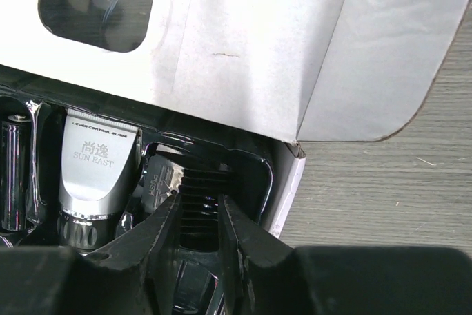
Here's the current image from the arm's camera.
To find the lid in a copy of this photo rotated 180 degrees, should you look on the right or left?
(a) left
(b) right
(a)
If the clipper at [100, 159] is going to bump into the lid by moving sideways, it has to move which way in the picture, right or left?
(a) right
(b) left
(a)
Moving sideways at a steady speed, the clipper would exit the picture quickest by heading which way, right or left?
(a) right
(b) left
(b)
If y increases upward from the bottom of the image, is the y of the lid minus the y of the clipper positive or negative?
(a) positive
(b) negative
(a)
